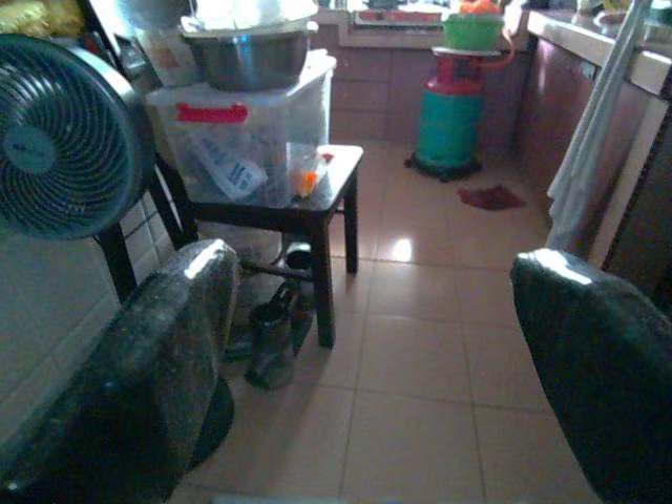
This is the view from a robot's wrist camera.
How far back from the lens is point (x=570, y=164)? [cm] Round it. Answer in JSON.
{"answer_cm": 124}
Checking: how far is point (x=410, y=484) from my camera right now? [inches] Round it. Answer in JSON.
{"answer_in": 33}
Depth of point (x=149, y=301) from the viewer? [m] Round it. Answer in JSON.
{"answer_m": 0.07}
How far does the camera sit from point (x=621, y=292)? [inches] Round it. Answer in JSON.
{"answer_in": 3}
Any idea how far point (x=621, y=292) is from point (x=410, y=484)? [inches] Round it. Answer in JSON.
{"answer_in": 36}
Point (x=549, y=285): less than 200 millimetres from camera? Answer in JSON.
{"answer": true}
